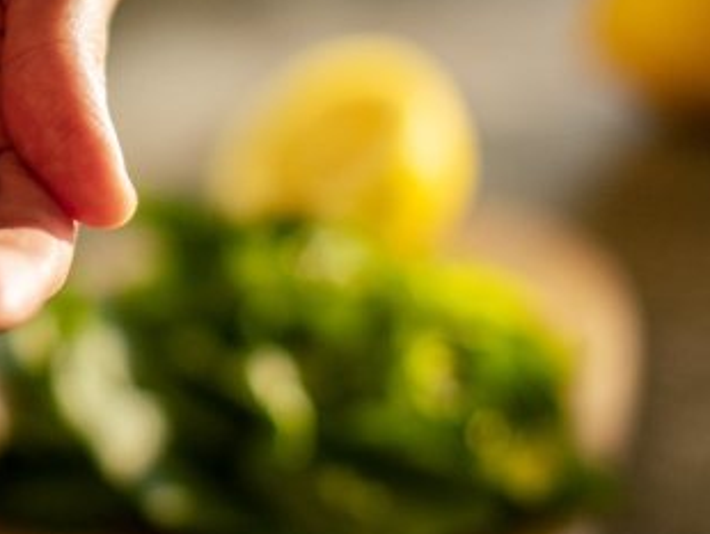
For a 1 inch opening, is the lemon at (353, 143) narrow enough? No
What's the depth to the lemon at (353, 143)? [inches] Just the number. 31.9
